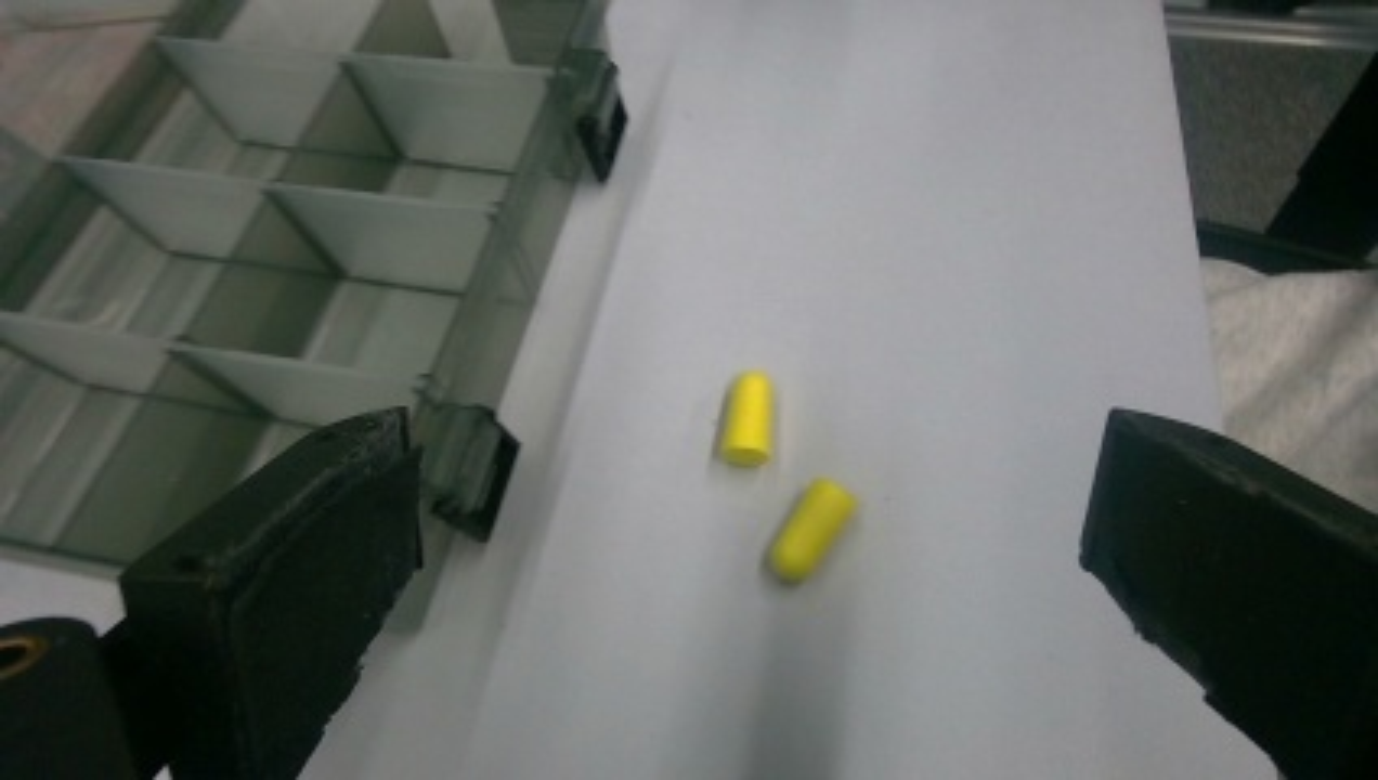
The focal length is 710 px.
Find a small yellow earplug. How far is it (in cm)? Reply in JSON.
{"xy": [823, 508], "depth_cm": 16.9}
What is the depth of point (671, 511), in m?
0.183
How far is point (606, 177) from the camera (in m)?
0.223
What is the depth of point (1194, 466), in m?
0.074
